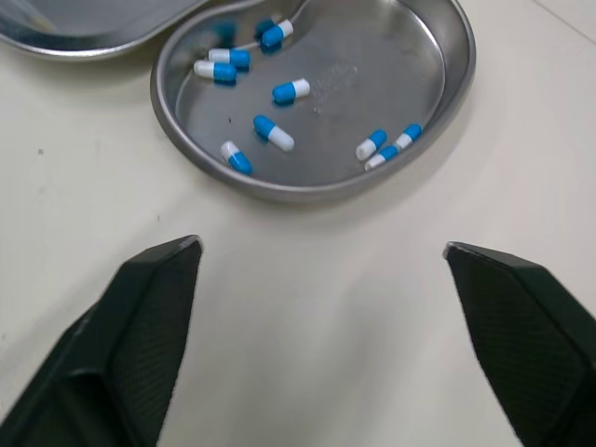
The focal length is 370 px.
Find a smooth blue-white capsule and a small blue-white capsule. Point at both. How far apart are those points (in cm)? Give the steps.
Smooth blue-white capsule: at (286, 92), depth ≈ 18.6 cm
Small blue-white capsule: at (222, 72), depth ≈ 18.0 cm
Gap in the image plane ≈ 3.3 cm
Depth gap = 18.6 - 18.0 = 0.6 cm
Straight-line distance = √(gap in the image plane² + depth gap²) = √(3.3² + 0.6²) = 3.4 cm
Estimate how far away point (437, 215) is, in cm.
17.9
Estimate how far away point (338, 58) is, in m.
0.205
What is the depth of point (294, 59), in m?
0.198
